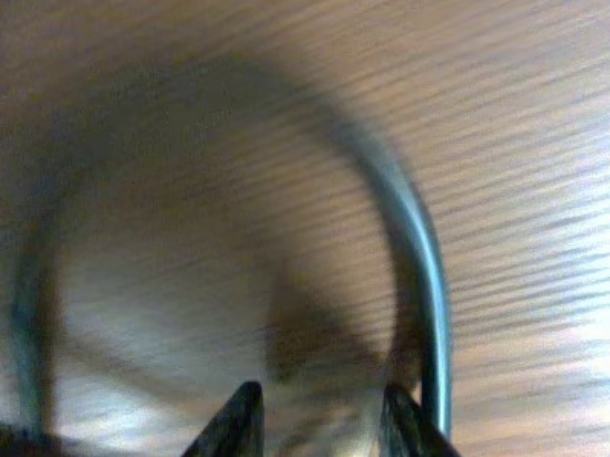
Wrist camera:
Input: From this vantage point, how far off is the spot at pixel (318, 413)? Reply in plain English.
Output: Its depth is about 10.3 centimetres.
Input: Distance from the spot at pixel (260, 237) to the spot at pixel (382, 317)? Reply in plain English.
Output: 2.8 centimetres
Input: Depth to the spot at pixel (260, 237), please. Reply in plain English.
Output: Around 8.9 centimetres.
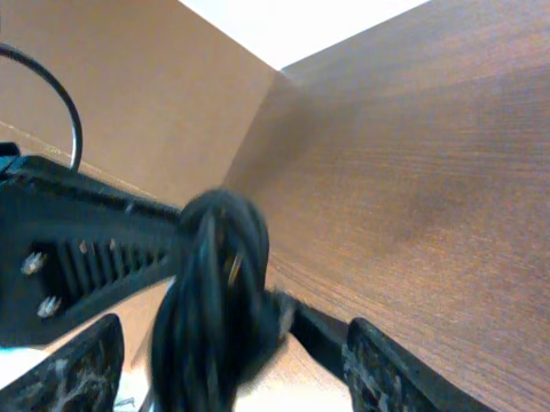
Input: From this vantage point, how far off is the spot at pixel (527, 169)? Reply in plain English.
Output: Its depth is about 30.4 centimetres.
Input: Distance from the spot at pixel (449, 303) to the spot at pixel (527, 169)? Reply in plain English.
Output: 11.9 centimetres
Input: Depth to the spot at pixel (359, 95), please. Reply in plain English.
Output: Around 56.3 centimetres.
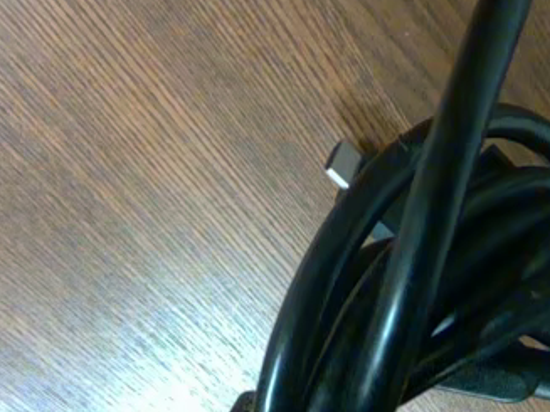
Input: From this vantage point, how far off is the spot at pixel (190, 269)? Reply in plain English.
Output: Its depth is about 20.1 centimetres.
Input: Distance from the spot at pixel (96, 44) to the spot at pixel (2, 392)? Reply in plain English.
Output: 15.1 centimetres
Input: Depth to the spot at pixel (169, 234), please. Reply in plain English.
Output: Around 19.5 centimetres.
